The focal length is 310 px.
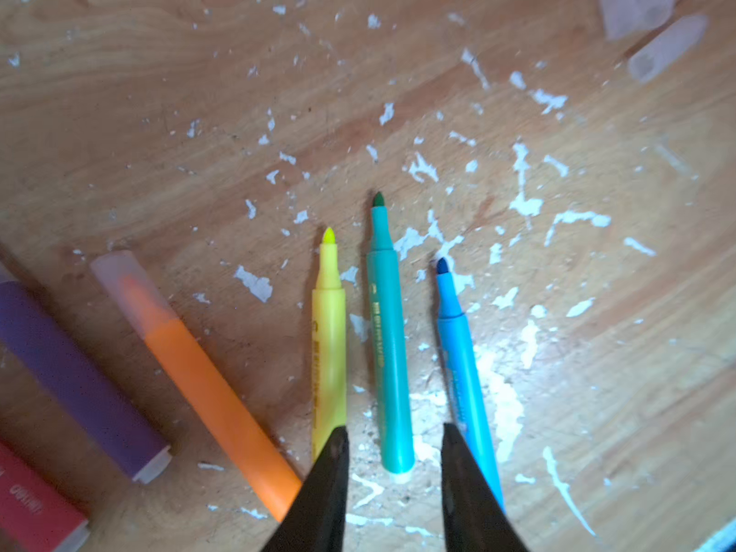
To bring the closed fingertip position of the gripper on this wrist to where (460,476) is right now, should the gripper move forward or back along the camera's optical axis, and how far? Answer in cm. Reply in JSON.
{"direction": "back", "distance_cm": 2.1}

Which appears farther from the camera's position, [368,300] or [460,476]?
[368,300]

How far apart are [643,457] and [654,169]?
0.15m

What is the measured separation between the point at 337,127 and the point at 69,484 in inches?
7.58

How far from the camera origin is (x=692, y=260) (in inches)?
6.32

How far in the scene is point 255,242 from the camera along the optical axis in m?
0.15

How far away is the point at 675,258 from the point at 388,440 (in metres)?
0.18

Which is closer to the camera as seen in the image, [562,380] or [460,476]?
[460,476]

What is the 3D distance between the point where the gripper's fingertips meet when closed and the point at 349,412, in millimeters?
58

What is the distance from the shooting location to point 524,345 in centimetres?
15.5

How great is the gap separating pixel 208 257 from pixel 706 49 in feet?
0.96

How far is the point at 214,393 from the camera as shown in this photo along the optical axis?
0.14m

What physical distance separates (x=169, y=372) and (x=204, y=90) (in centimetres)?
12.1

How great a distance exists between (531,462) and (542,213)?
0.12m

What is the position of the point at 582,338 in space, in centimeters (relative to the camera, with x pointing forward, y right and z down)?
(15.7, 11.3, 3.1)

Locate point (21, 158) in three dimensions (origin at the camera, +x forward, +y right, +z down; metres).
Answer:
(0.146, -0.154, -0.049)

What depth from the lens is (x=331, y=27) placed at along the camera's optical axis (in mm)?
153

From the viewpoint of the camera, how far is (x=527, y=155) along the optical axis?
0.16 meters

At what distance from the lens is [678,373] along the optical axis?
6.27 inches

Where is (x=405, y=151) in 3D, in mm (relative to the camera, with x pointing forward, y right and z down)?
(154, 19, -59)

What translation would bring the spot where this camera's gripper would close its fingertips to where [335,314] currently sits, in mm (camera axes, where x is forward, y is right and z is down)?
(45, -20, -32)

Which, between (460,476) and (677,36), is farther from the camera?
(677,36)

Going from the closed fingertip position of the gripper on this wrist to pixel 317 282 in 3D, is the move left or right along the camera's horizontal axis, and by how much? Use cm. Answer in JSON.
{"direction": "left", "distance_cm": 2.9}

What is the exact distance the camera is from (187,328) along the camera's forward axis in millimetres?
149

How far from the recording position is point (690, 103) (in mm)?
162
